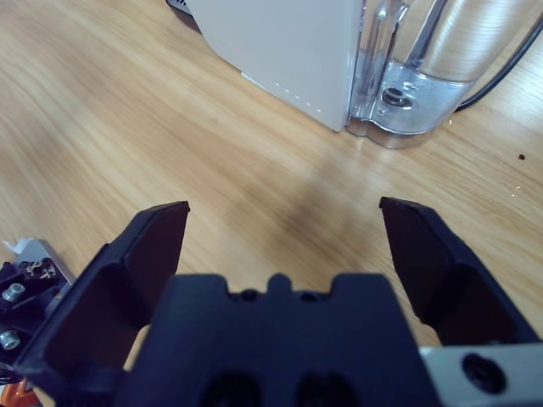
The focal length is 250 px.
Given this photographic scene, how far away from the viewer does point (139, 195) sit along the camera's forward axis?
0.840 ft

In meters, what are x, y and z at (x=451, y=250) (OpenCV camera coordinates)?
(0.053, 0.011, 0.077)

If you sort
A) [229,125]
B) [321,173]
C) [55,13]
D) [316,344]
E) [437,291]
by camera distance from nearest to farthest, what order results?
[316,344] → [437,291] → [321,173] → [229,125] → [55,13]

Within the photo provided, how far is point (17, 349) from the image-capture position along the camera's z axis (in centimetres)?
21.1

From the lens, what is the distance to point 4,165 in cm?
30.4

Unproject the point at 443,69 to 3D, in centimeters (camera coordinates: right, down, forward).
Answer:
(8.9, -7.9, 13.4)

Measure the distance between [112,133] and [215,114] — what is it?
12.2 cm

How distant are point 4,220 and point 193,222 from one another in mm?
246

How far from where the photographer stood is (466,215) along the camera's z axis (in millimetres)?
198

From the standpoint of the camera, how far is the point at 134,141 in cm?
27.1

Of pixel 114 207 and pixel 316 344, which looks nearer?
pixel 316 344

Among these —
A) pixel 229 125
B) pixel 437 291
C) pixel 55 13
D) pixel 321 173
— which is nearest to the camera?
pixel 437 291

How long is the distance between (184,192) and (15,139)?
26.1cm

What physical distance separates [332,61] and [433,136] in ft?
0.39

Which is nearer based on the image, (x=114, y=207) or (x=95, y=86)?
(x=114, y=207)

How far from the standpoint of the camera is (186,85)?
274 mm

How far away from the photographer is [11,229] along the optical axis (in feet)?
0.92

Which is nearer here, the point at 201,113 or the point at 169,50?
the point at 201,113

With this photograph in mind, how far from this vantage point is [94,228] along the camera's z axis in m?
0.26

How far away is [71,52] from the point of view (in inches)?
12.67

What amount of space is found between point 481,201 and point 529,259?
53 mm

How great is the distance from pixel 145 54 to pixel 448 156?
13.41 inches

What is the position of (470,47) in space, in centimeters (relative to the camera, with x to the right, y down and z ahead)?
(9.2, -8.1, 11.7)
